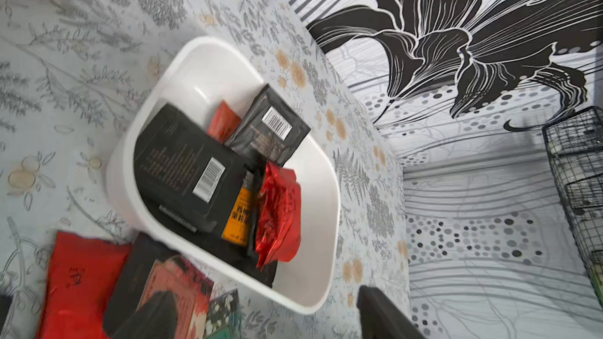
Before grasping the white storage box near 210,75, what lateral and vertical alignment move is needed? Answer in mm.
49 mm left and 26 mm up
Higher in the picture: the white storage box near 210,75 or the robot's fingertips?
the white storage box near 210,75
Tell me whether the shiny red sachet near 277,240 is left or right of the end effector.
right
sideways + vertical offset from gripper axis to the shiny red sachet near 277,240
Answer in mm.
14 mm right and 95 mm down
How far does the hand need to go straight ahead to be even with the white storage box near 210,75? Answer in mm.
~199 mm
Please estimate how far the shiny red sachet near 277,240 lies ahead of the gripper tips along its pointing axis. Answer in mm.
~122 mm
